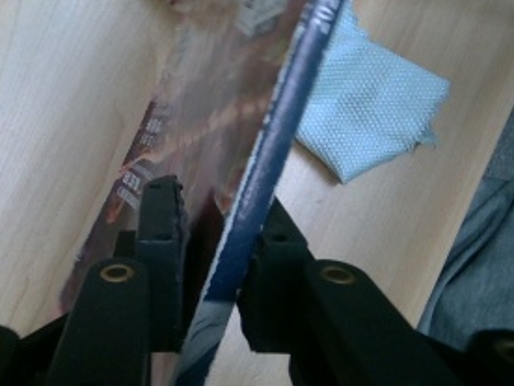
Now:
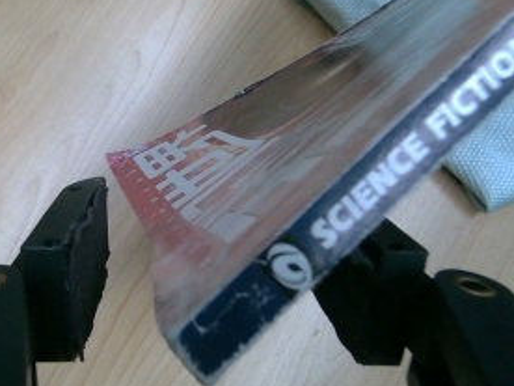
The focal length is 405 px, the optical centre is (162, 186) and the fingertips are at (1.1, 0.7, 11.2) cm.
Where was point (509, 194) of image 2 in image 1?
[360, 166]
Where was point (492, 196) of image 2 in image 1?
[344, 170]
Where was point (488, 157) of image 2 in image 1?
[340, 133]
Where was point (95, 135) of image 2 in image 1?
out of view
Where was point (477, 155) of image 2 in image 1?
[329, 132]
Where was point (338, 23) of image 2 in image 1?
[181, 0]
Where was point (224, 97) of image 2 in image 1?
[81, 105]
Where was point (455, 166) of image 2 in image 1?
[310, 145]
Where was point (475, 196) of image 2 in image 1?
[331, 171]
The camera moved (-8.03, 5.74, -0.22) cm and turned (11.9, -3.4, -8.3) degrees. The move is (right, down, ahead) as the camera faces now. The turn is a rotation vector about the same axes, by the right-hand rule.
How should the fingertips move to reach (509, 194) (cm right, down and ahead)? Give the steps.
Match in image 1: (360, 166)
Lens distortion: small
Corrected for the turn = (360, 166) rotated by (-11.9, 3.4, 8.3) degrees = (389, 283)
Parallax in x = 389 - 509 = -120 px
Pixels from centre = 389 - 162 = 227 px
Depth = (focal length · move right - pixels from centre · move ahead) / parallax = (405 · (-8.03) - 227 · (-0.22)) / (-120) = (-3252.15 - (-49.94)) / (-120) = -3202.21 / (-120) = 26.7 cm
Right of the camera ≈ 23.2 cm
Down from the camera ≈ 0.6 cm
Offset = (right, down, depth) - fingertips = (23.2, 0.6, 26.7) - (1.1, 0.7, 11.2) = (22.1, -0.1, 15.5) cm
Is that point where the fingertips would close? no
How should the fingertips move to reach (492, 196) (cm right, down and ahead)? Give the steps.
Match in image 1: (344, 170)
Lens distortion: small
Corrected for the turn = (344, 170) rotated by (-11.9, 3.4, 8.3) degrees = (372, 285)
Parallax in x = 372 - 492 = -120 px
Pixels from centre = 372 - 162 = 210 px
Depth = (focal length · move right - pixels from centre · move ahead) / parallax = (405 · (-8.03) - 210 · (-0.22)) / (-120) = (-3252.15 - (-46.2)) / (-120) = -3205.95 / (-120) = 26.7 cm
Right of the camera ≈ 22.1 cm
Down from the camera ≈ 0.7 cm
Offset = (right, down, depth) - fingertips = (22.1, 0.7, 26.7) - (1.1, 0.7, 11.2) = (21.0, 0.0, 15.5) cm
Is that point where the fingertips would close? no
